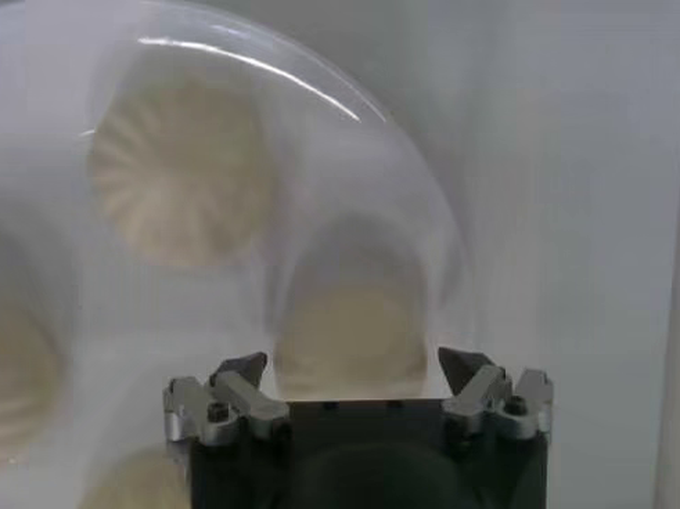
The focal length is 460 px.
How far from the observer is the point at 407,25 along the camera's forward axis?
9.98 inches

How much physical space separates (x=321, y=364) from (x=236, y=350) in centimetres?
4.7

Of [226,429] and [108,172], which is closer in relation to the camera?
[226,429]

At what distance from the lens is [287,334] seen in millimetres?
241

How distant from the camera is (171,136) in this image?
21.8cm

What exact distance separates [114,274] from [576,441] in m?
0.31

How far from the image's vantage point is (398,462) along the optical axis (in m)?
0.13

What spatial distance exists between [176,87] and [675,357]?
36.5 cm

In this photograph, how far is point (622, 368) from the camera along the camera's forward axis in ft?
1.01

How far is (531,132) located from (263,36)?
167 mm

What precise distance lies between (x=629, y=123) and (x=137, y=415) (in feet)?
1.12

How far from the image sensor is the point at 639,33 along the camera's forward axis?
0.29m

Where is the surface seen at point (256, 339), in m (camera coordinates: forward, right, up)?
(0.241, -0.044, -0.045)

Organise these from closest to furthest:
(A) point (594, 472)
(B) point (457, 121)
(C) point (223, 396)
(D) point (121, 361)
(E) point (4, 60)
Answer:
(C) point (223, 396) < (E) point (4, 60) < (D) point (121, 361) < (B) point (457, 121) < (A) point (594, 472)

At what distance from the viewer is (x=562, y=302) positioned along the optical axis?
0.959 feet

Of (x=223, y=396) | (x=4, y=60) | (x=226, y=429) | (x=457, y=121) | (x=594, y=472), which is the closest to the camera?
(x=226, y=429)

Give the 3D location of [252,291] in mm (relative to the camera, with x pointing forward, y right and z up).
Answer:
(239, -46, -19)

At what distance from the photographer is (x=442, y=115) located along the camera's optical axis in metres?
0.26

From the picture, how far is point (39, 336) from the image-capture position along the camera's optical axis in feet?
0.69

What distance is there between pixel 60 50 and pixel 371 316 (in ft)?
0.63

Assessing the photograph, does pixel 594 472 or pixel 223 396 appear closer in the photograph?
pixel 223 396

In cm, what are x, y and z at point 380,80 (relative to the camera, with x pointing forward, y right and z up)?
(25.1, 2.2, 9.5)

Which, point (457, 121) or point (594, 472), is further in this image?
point (594, 472)
